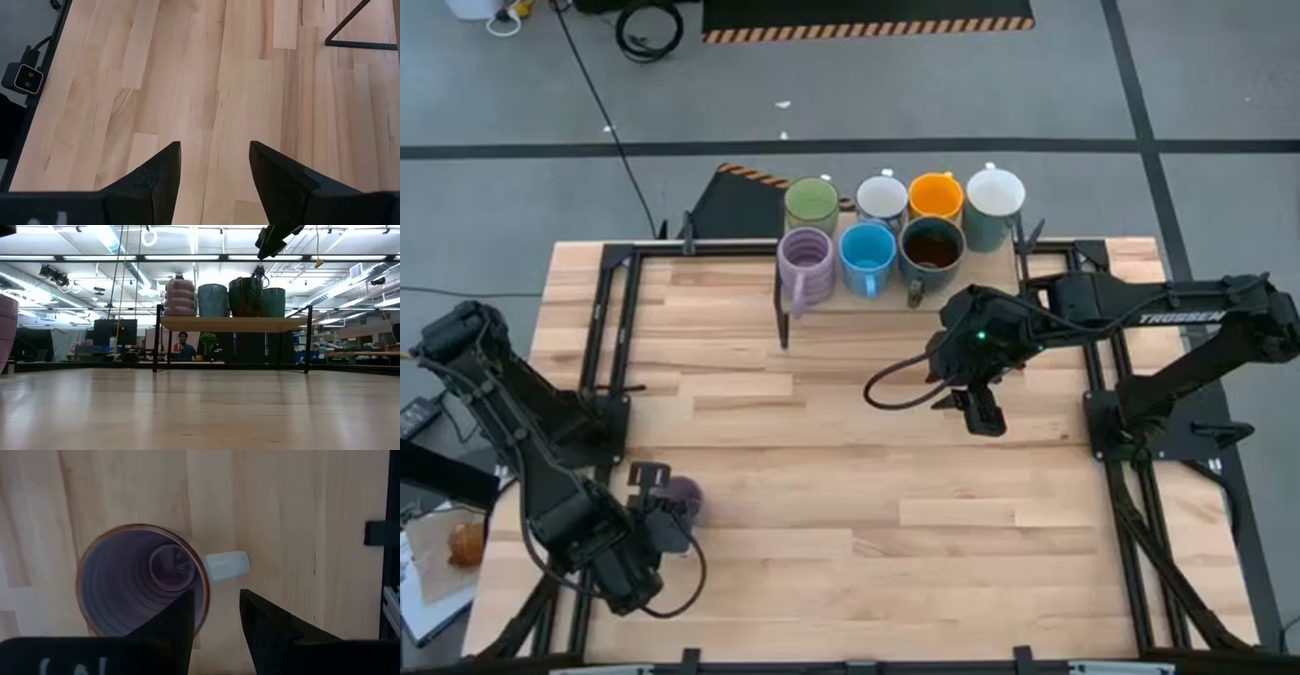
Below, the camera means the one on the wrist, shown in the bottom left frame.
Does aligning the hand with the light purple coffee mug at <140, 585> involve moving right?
no
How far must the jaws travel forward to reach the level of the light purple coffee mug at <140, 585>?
Around 81 millimetres forward.
